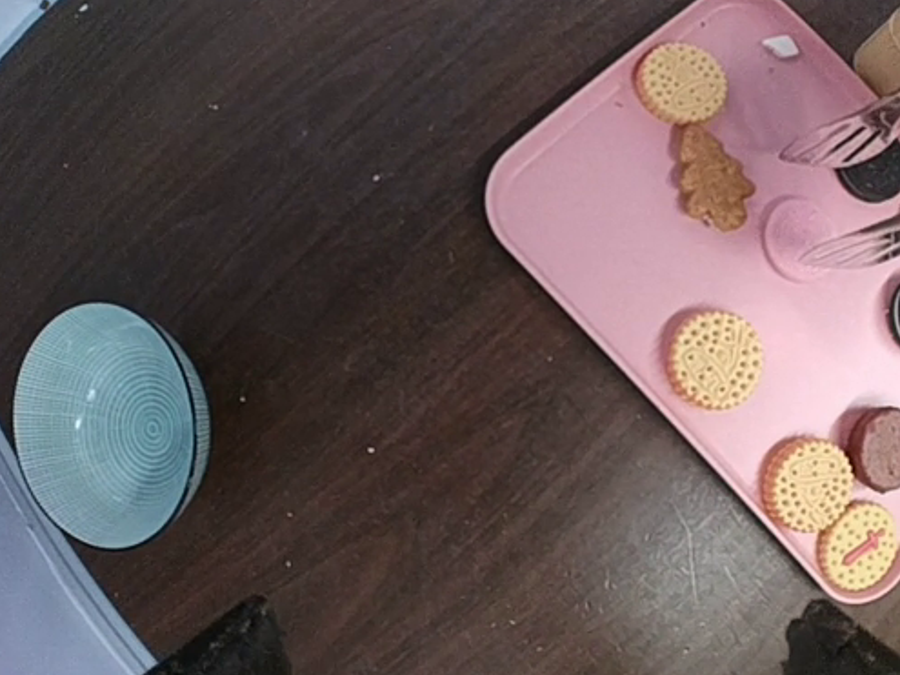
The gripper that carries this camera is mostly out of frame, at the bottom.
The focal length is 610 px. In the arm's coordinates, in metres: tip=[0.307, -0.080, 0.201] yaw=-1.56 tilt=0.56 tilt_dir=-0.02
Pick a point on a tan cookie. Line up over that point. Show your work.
Tan cookie: at (715, 357)
Spot straight below the gripper: (531, 491)
Offset right in the picture ≈ 0.087 m
Offset up in the picture ≈ 0.063 m
Picture right, in the arm's axes = (cos(yaw), sin(yaw)) = (cos(-1.56), sin(-1.56)) = (0.011, -1.000)
Picture up, in the arm's axes = (-sin(yaw), cos(yaw)) = (1.000, 0.011)
Move = offset right · picture right + offset up · picture up = 0.087 · (0.011, -1.000) + 0.063 · (1.000, 0.011) = (0.064, -0.086) m
Goal = tip + move = (0.307, -0.080) + (0.064, -0.086) = (0.371, -0.166) m
Length of the move = √(0.064² + (-0.086)²) = 0.107 m
Already lined up (within 0.02 m)? 0.107 ≥ 0.02, so no
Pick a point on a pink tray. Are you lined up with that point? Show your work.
Pink tray: at (580, 197)
Spot straight below the gripper: (531, 491)
Offset right in the picture ≈ 0.025 m
Offset up in the picture ≈ 0.142 m
Picture right, in the arm's axes = (cos(yaw), sin(yaw)) = (cos(-1.56), sin(-1.56)) = (0.011, -1.000)
Picture up, in the arm's axes = (-sin(yaw), cos(yaw)) = (1.000, 0.011)
Move = offset right · picture right + offset up · picture up = 0.025 · (0.011, -1.000) + 0.142 · (1.000, 0.011) = (0.142, -0.023) m
Goal = tip + move = (0.307, -0.080) + (0.142, -0.023) = (0.449, -0.103) m
Length of the move = √(0.142² + (-0.023)²) = 0.144 m
Lined up (within 0.02 m)? 0.144 ≥ 0.02, so no
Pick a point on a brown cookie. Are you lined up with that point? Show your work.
Brown cookie: at (884, 448)
Spot straight below the gripper: (531, 491)
Offset right in the picture ≈ 0.179 m
Offset up in the picture ≈ 0.015 m
Picture right, in the arm's axes = (cos(yaw), sin(yaw)) = (cos(-1.56), sin(-1.56)) = (0.011, -1.000)
Picture up, in the arm's axes = (-sin(yaw), cos(yaw)) = (1.000, 0.011)
Move = offset right · picture right + offset up · picture up = 0.179 · (0.011, -1.000) + 0.015 · (1.000, 0.011) = (0.017, -0.179) m
Goal = tip + move = (0.307, -0.080) + (0.017, -0.179) = (0.324, -0.259) m
Length of the move = √(0.017² + (-0.179)²) = 0.180 m
Lined up (within 0.02 m)? 0.180 ≥ 0.02, so no
